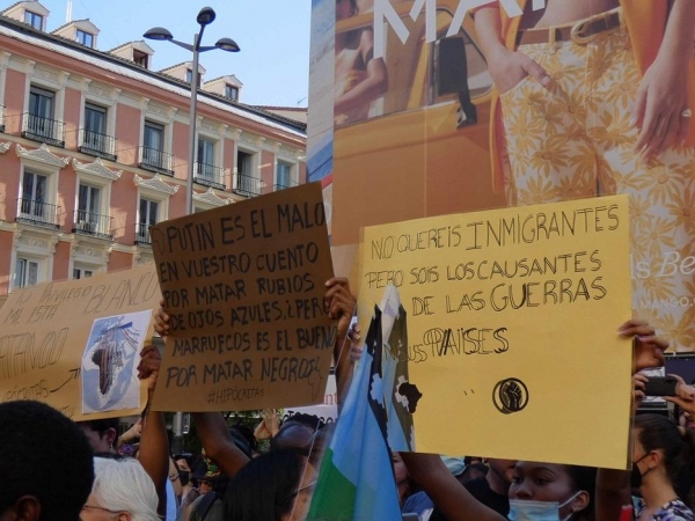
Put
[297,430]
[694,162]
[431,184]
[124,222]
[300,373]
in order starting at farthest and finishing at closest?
[124,222]
[431,184]
[694,162]
[297,430]
[300,373]

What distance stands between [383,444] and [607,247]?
2.58 feet

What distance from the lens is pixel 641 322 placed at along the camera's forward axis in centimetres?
270

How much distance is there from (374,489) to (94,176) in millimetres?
30512

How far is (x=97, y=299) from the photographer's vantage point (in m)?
4.90

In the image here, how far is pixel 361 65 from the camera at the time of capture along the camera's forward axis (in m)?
16.4

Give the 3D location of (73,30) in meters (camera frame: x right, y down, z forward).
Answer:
(-9.19, -7.71, 35.42)

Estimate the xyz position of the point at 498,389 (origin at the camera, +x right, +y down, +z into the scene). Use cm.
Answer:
(41, 35, 288)

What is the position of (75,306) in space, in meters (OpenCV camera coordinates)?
(-1.29, 0.22, 5.01)

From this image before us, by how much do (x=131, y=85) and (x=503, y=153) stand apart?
21172 mm

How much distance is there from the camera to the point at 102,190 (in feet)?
106

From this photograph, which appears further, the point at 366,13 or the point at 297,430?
the point at 366,13

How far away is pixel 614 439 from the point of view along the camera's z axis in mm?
2628

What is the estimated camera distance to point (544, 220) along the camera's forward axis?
2.95 meters

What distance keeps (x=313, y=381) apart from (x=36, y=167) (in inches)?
1136

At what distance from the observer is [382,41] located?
16136 millimetres

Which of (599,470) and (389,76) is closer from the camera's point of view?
(599,470)

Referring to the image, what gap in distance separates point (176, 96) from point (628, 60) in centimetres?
2342

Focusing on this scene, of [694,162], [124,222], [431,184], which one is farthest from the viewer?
[124,222]

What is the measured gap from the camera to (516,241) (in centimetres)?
301

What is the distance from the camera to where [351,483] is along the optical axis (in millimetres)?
2583

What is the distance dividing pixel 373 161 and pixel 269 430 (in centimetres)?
904
